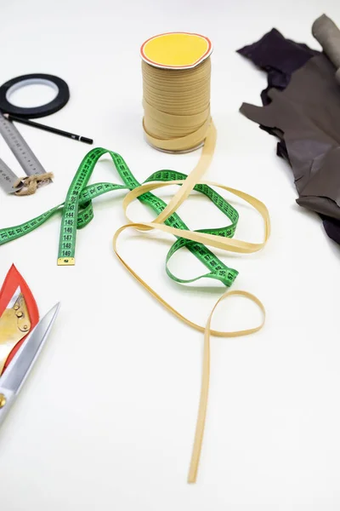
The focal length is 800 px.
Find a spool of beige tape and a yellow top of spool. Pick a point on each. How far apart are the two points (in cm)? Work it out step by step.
Spool of beige tape: at (176, 90), depth ~ 103.0 cm
Yellow top of spool: at (176, 50), depth ~ 106.9 cm
Offset across the image ~ 6.1 cm
Depth offset = 106.9 - 103.0 = 3.9 cm
Straight-line distance = sqrt(offset across the image**2 + depth offset**2) = sqrt(6.1**2 + 3.9**2) = 7.2 cm
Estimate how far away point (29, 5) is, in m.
1.407
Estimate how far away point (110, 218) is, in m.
0.993
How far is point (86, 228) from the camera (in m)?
0.979
